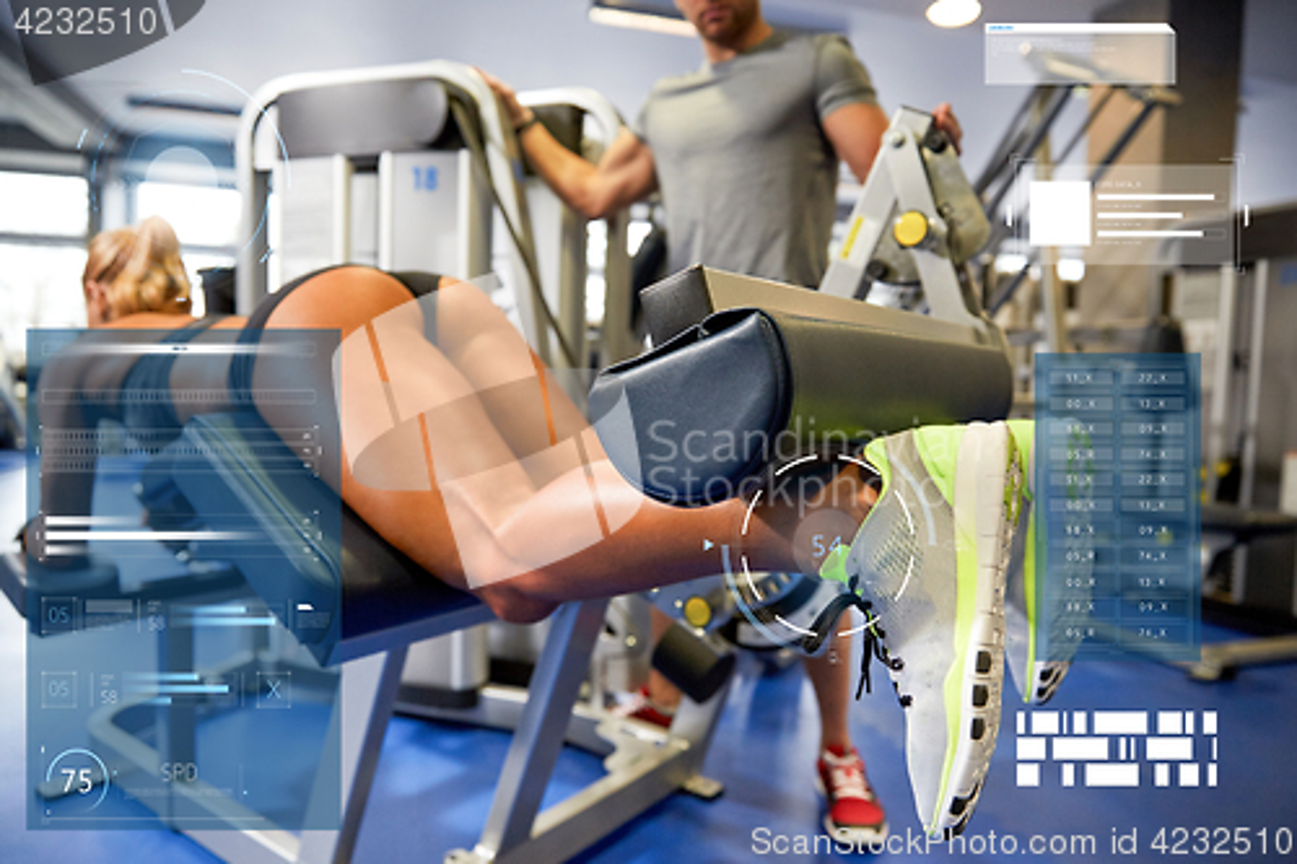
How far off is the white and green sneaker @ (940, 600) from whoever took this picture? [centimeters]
Approx. 63.8 cm.

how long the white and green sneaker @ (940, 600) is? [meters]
Approx. 0.278 m.

